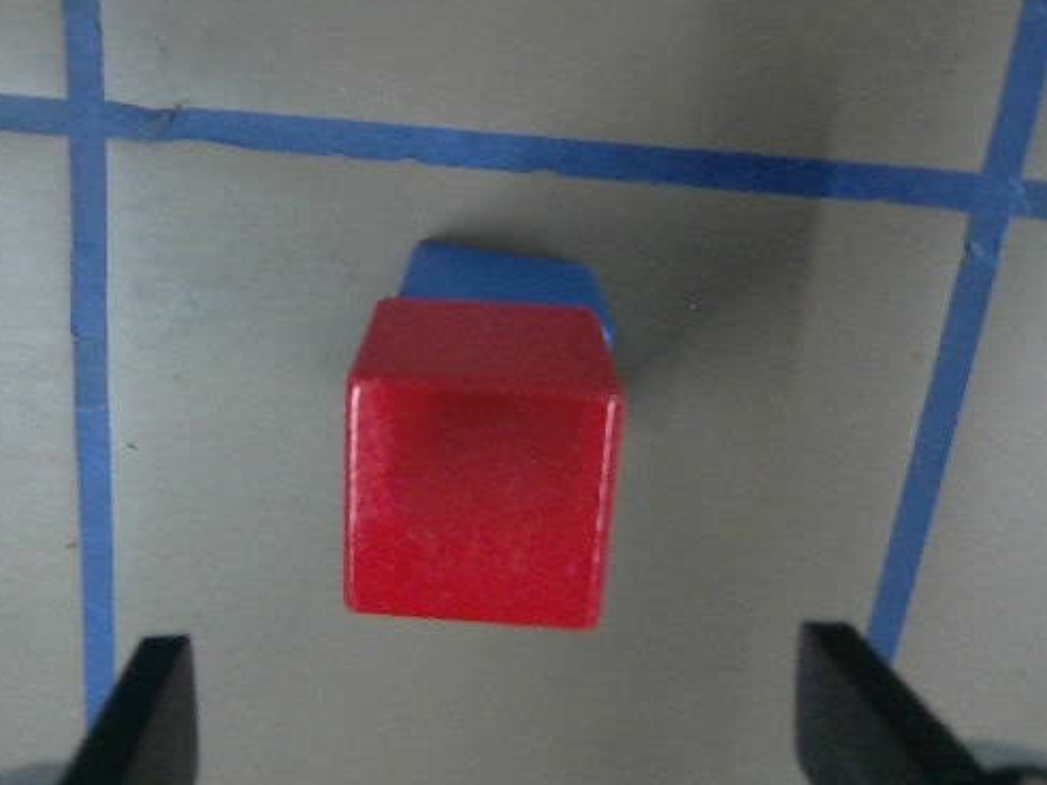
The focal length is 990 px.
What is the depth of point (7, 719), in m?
0.326
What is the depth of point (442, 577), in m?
0.183
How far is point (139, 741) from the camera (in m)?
0.117
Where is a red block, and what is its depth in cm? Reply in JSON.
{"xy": [480, 466], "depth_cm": 17.7}
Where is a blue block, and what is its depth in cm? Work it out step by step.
Pixel: (508, 276)
Edges: (410, 259), (609, 309)
Span in the image = √((609 − 410)² + (309 − 259)²) = 205 px
Actual span ≈ 5.3 cm
Distance = focal length × actual span ÷ span in the image = 990 × 5.3 ÷ 205 = 25.6 cm
